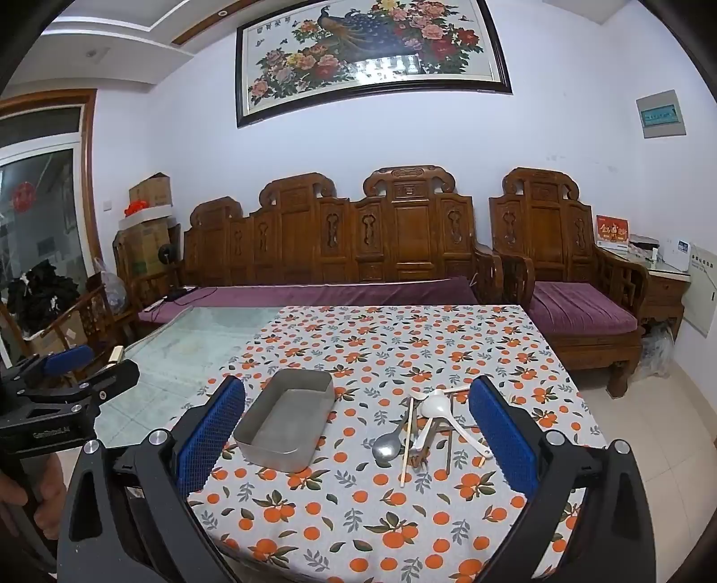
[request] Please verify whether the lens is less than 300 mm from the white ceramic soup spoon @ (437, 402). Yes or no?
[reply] No.
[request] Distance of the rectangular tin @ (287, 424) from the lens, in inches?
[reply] 18.0
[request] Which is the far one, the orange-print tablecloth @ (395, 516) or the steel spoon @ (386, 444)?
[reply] steel spoon
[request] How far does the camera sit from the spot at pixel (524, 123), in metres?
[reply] 1.141
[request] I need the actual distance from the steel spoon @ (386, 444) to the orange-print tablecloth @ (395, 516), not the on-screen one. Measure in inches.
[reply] 5.2
